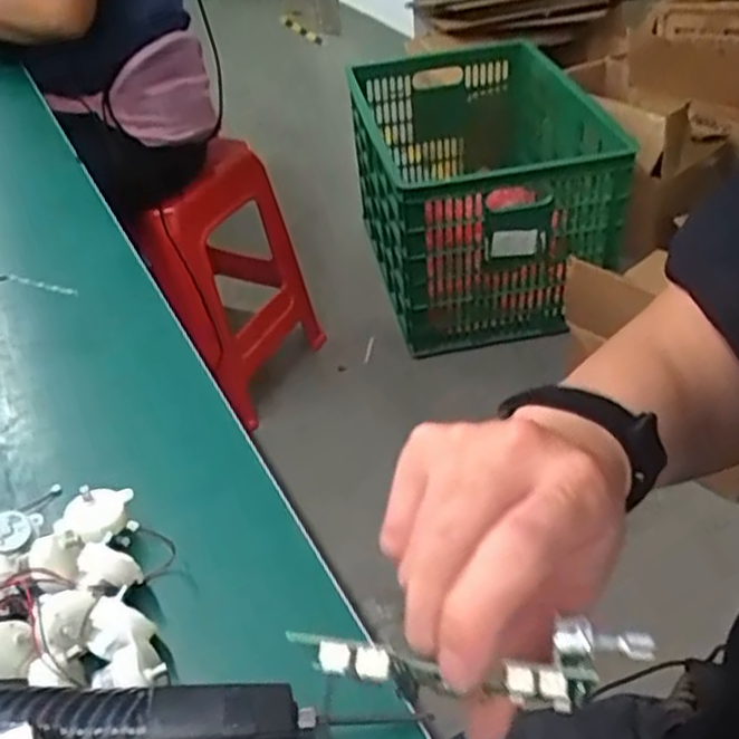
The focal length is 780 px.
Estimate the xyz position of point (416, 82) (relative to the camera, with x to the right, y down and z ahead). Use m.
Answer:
(0.116, -0.703, 1.907)

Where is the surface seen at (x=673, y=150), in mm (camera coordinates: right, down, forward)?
(666, -480, 1707)

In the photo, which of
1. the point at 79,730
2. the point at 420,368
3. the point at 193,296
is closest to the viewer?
the point at 79,730

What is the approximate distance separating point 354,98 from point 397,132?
171mm

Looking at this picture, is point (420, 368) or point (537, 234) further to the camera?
point (420, 368)

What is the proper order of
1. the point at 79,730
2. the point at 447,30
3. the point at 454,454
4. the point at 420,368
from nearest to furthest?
the point at 454,454
the point at 79,730
the point at 420,368
the point at 447,30

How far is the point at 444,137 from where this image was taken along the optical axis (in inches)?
79.85

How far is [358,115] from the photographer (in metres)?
1.872

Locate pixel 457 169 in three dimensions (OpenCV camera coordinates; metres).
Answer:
(0.236, -0.540, 2.102)

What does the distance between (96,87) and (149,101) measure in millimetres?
90

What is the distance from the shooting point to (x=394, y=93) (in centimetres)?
191.9

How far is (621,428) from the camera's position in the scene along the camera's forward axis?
326 mm

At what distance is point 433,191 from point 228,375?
0.527 metres

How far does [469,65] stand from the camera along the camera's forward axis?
75.29 inches

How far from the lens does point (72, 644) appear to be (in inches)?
15.07

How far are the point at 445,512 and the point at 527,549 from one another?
1.29 inches

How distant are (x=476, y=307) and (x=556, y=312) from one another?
185 mm

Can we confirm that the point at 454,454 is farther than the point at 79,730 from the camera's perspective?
No

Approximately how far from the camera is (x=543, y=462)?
0.248 meters

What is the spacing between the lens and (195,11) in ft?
4.168

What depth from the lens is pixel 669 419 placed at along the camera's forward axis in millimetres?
383

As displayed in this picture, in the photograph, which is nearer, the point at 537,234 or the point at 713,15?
the point at 537,234

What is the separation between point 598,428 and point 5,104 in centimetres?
98.6
